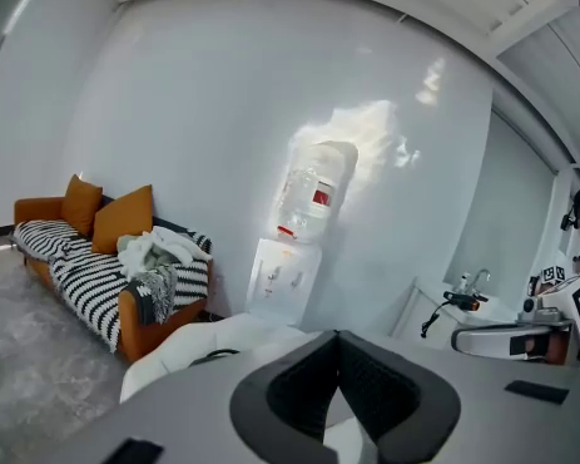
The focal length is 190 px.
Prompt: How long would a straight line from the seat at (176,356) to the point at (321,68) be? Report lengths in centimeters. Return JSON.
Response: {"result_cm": 168.2}

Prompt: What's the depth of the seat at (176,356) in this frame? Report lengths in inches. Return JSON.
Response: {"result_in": 24.1}

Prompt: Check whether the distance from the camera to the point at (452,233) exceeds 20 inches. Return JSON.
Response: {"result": true}

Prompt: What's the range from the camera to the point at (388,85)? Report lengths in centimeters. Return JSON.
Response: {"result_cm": 95.7}

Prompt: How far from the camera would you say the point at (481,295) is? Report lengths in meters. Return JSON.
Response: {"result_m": 0.978}

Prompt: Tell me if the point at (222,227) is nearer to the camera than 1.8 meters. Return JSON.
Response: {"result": true}

